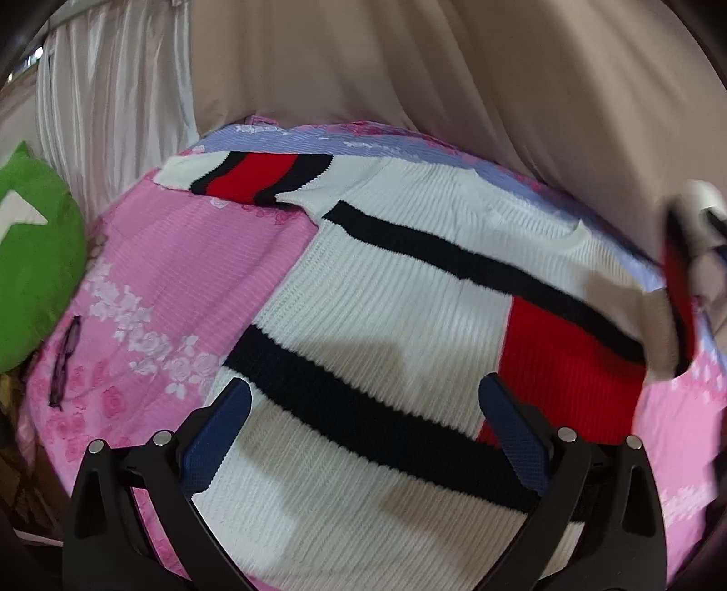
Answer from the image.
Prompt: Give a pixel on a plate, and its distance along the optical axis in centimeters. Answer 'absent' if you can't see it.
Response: absent

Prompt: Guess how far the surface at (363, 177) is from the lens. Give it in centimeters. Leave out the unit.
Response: 35.6

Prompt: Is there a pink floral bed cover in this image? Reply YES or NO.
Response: YES

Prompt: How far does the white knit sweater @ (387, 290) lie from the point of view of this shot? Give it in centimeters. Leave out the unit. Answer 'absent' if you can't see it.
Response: 26.0

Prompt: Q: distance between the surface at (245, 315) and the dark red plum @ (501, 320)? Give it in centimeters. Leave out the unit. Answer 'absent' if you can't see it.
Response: absent

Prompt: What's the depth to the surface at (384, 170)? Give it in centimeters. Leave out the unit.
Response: 36.7

